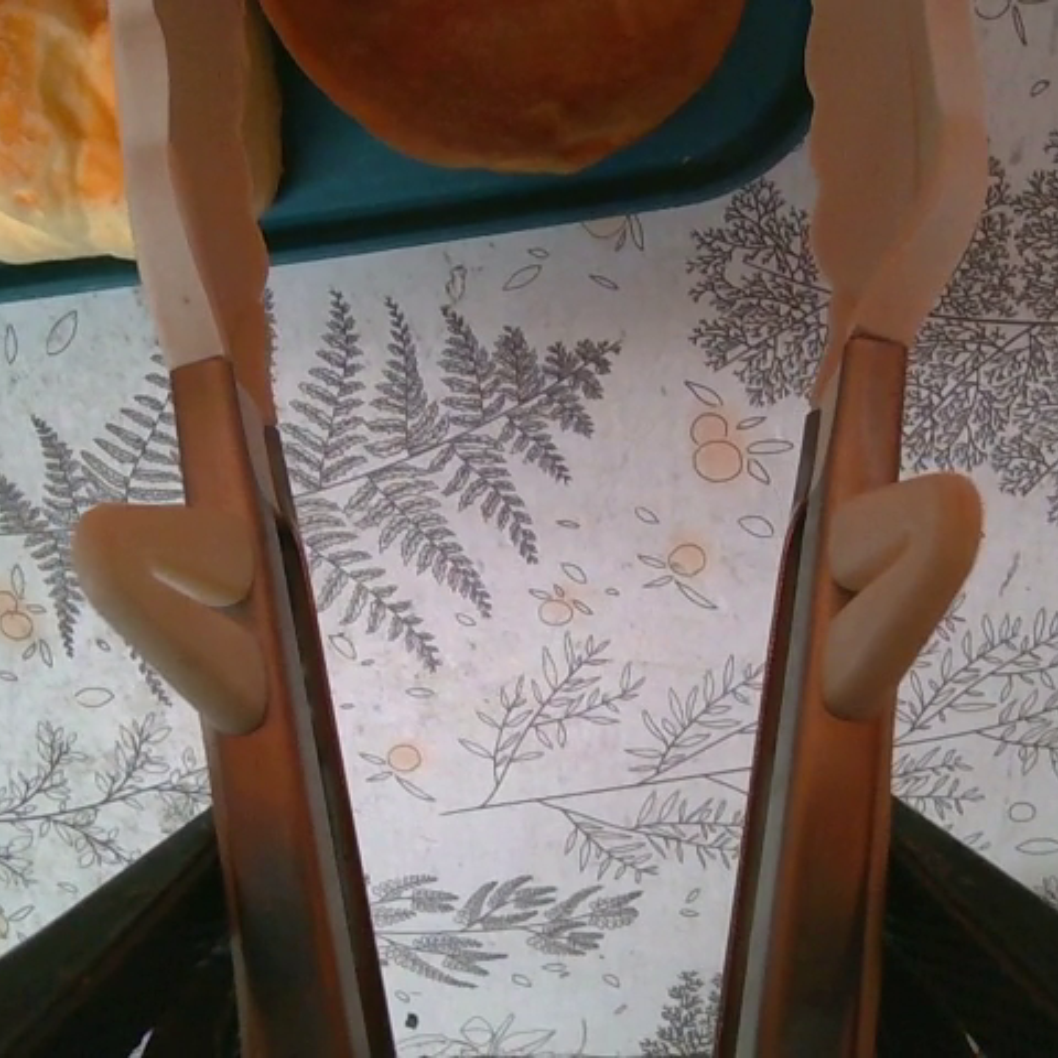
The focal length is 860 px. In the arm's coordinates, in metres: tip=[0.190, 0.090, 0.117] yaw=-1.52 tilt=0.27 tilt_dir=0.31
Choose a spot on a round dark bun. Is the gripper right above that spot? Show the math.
Round dark bun: pixel (497, 76)
Spot straight below the gripper: (578, 575)
Offset right in the picture ~ -0.012 m
Offset up in the picture ~ 0.097 m
Picture right, in the arm's axes = (cos(yaw), sin(yaw)) = (cos(-1.52), sin(-1.52)) = (0.051, -0.999)
Picture up, in the arm's axes = (-sin(yaw), cos(yaw)) = (0.999, 0.051)
Move = offset right * picture right + offset up * picture up = -0.012 * (0.051, -0.999) + 0.097 * (0.999, 0.051) = (0.096, 0.017) m
New position = tip + move = (0.190, 0.090) + (0.096, 0.017) = (0.286, 0.107) m
Length of the move = sqrt(0.096**2 + 0.017**2) = 0.097 m
Lined up (within 0.02 m)? 0.097 >= 0.02, so no
